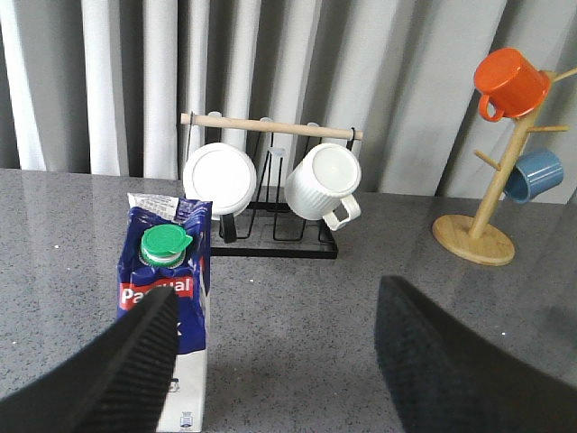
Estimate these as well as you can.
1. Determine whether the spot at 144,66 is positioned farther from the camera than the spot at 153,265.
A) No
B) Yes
B) Yes
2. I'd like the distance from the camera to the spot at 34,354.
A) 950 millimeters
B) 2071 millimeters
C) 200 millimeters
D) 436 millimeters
D) 436 millimeters
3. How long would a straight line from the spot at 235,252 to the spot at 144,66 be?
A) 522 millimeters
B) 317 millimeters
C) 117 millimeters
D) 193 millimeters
B) 317 millimeters
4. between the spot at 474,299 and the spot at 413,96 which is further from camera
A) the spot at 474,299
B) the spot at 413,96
B) the spot at 413,96
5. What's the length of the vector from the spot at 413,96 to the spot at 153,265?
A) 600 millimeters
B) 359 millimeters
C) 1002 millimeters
A) 600 millimeters
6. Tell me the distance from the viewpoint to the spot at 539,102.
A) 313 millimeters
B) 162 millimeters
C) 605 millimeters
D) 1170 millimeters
C) 605 millimeters
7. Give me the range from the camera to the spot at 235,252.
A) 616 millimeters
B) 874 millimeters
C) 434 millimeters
A) 616 millimeters
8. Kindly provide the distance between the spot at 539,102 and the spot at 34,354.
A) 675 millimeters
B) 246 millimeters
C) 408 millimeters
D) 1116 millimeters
A) 675 millimeters
